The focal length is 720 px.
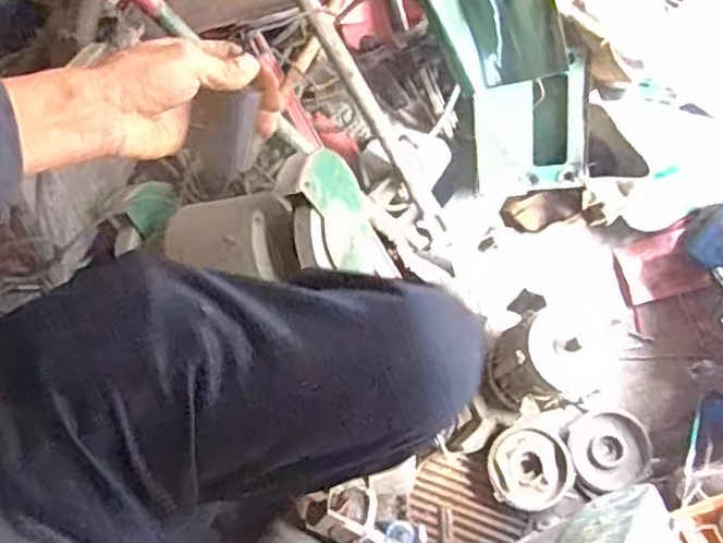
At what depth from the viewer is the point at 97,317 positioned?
459 mm

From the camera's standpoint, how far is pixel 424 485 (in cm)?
143.5

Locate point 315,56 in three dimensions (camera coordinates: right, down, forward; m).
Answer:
(-0.073, -0.340, 1.132)

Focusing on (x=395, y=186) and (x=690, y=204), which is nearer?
(x=395, y=186)

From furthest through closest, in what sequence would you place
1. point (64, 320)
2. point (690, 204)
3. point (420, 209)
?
point (690, 204) > point (420, 209) > point (64, 320)

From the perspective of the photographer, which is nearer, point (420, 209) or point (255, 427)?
point (255, 427)

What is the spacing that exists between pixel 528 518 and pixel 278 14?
1017mm

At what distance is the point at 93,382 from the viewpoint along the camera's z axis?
1.444ft

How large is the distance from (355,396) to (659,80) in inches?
48.36

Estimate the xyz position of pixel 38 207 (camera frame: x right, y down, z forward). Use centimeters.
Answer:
(-42.8, -8.4, 94.9)

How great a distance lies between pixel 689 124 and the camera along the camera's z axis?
55.58 inches

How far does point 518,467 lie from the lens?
1399mm

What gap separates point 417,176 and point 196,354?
85.3 cm

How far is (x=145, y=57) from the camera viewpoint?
0.477 metres

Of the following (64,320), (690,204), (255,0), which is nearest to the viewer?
(64,320)

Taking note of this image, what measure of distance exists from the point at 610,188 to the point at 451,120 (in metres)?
0.330

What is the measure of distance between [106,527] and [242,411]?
0.120m

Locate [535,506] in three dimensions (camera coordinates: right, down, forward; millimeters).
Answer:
(335, 452, 1381)

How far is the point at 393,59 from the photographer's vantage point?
117.9 centimetres

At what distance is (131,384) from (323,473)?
16.7 centimetres

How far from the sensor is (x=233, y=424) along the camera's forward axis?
1.567 ft

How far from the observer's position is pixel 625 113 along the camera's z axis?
54.55 inches

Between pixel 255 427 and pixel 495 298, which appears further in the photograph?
pixel 495 298
